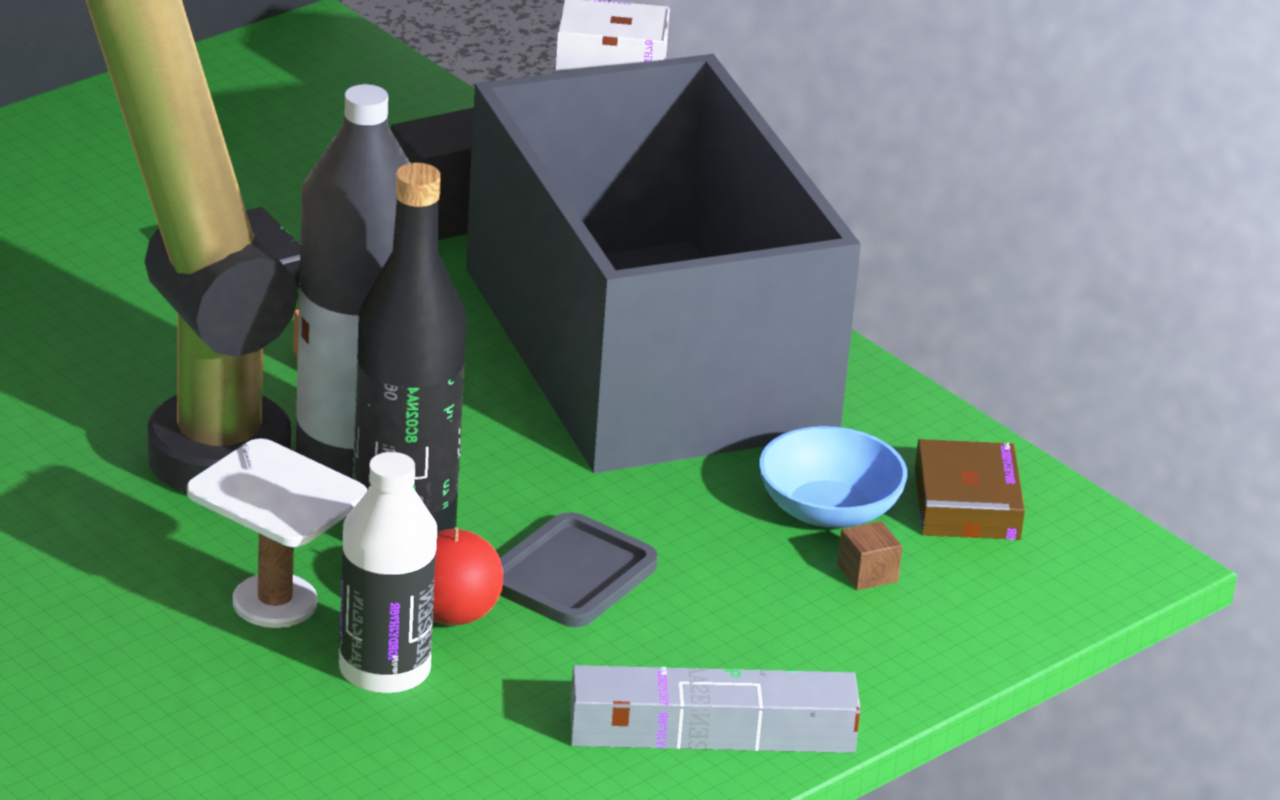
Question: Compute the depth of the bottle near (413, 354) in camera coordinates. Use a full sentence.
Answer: The bottle near (413, 354) has a depth from the camera of 2.92 m.

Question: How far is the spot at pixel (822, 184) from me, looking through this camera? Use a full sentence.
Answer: Along the camera's viewing axis, the spot at pixel (822, 184) is 3.86 m out.

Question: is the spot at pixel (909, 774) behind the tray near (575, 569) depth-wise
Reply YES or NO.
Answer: YES

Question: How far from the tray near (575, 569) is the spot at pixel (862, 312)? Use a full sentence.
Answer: In the real scene, the spot at pixel (862, 312) and the tray near (575, 569) are separated by 0.92 m, point to point.

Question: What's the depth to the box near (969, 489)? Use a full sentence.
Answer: The camera sees the box near (969, 489) at a depth of 3.09 m.

